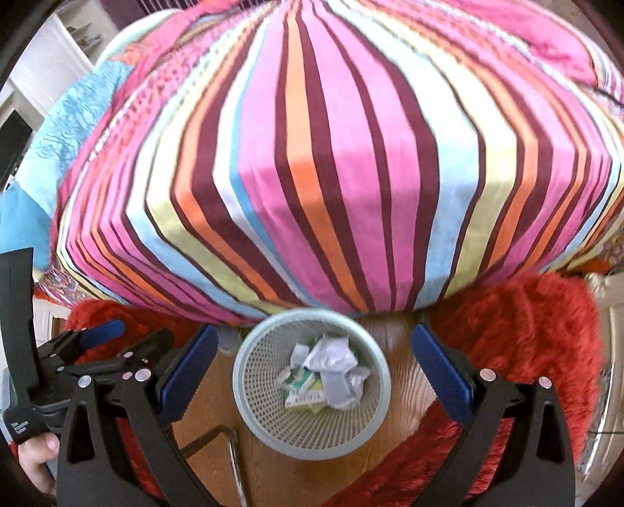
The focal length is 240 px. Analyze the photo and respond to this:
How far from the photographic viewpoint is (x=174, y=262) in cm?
22.3

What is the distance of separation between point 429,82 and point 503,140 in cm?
7.4

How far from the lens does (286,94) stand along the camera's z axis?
160mm

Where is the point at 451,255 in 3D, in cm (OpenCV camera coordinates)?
(13.5, -0.1, 21.1)

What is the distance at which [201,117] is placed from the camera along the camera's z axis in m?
0.182

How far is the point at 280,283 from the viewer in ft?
0.852

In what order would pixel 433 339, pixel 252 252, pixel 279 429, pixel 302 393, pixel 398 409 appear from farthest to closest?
pixel 398 409
pixel 302 393
pixel 279 429
pixel 252 252
pixel 433 339

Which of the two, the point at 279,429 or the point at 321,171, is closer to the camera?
the point at 321,171

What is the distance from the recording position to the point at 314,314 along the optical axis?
355 millimetres

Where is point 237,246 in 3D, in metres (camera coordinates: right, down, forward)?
(-0.069, -0.009, 0.203)

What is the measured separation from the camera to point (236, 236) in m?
0.191

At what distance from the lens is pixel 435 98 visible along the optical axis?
13.1 cm

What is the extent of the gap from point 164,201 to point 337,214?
14.3cm

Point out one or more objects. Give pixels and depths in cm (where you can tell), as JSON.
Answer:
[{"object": "pale round mesh waste basket", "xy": [312, 448]}, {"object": "thin metal rod", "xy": [233, 452], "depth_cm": 46.6}, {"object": "green-and-white carton", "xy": [304, 397], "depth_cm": 40.5}, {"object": "red shaggy rug", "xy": [518, 332]}]

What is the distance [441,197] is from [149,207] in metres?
0.238

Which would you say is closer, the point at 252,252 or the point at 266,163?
the point at 266,163

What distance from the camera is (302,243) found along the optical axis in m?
0.198

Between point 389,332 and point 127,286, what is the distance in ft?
1.773
